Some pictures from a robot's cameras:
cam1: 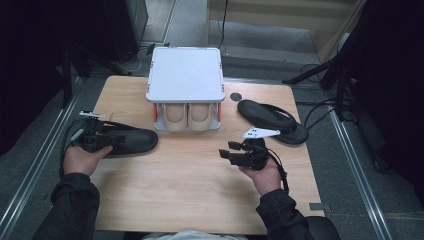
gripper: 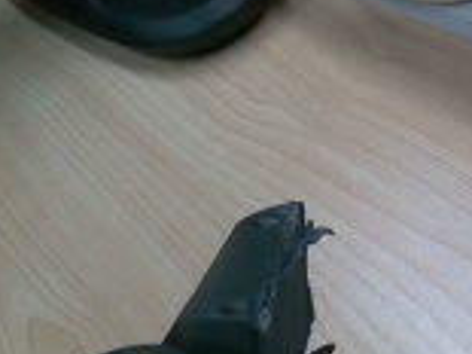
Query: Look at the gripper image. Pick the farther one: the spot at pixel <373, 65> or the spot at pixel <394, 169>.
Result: the spot at pixel <373, 65>
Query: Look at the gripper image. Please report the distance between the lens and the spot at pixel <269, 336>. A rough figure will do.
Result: 0.07 m
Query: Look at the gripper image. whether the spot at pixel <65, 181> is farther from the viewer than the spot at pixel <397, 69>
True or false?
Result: true
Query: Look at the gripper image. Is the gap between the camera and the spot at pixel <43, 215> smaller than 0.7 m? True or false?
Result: true
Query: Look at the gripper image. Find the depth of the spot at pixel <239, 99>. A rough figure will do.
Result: 0.31 m
